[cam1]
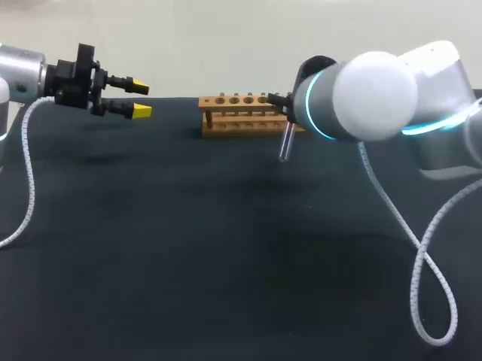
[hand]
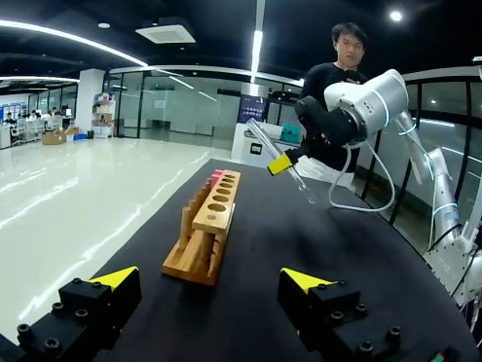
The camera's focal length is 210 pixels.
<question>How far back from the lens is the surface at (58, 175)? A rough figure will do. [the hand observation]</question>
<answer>2.4 m</answer>
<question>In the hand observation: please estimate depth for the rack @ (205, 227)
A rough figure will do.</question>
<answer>0.2 m</answer>
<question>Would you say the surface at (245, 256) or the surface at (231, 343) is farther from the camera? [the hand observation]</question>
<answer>the surface at (245, 256)</answer>
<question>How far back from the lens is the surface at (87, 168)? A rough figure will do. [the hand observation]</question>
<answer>2.9 m</answer>
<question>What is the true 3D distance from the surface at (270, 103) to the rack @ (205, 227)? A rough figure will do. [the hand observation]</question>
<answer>5.7 m</answer>
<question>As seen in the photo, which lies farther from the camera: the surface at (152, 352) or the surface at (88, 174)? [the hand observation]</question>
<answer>the surface at (88, 174)</answer>
